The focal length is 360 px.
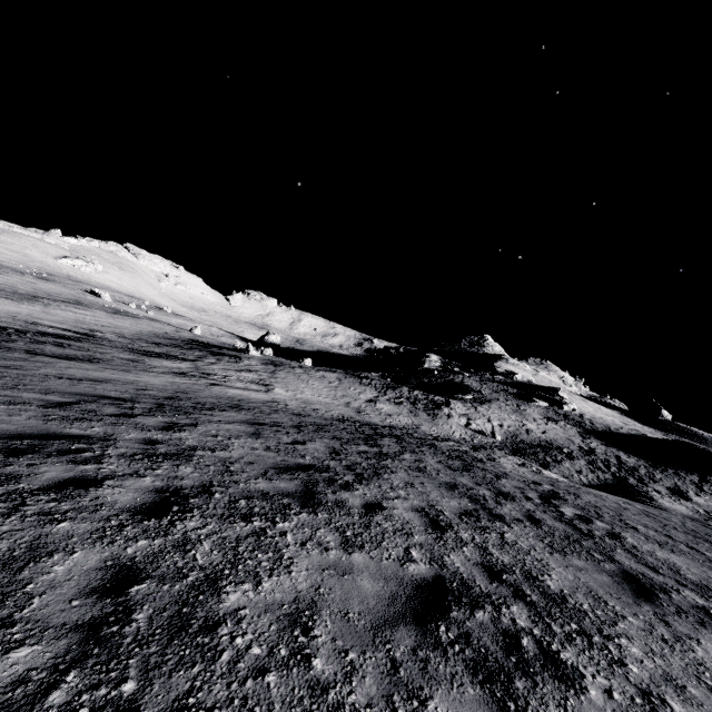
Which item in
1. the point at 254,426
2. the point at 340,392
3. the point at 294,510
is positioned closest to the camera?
the point at 294,510

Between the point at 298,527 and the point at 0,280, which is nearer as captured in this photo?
the point at 298,527

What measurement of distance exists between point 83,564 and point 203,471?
282cm

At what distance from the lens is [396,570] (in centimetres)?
398

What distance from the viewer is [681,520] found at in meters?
13.7

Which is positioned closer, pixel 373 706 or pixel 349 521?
pixel 373 706

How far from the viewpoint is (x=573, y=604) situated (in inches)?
167

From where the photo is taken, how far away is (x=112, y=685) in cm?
192

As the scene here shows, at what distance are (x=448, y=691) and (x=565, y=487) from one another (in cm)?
1399

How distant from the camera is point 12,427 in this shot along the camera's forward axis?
5.42 meters

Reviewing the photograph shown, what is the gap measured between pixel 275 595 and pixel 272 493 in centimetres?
245

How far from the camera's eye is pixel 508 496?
9.42m

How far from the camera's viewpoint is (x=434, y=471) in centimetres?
1043

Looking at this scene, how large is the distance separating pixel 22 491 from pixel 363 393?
25.3 m

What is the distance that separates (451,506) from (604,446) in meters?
29.4

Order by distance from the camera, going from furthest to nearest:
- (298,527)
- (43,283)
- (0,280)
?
1. (43,283)
2. (0,280)
3. (298,527)

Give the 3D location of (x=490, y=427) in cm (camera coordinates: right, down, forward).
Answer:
(1050, 562, 2789)

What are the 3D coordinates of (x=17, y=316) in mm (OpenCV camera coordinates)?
(-19938, -2324, 20953)

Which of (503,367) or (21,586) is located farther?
(503,367)

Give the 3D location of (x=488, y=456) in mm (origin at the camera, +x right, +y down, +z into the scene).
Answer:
(6646, 5033, 17797)

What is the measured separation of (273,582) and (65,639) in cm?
150

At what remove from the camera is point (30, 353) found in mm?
12672

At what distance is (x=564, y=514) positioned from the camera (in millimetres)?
8898
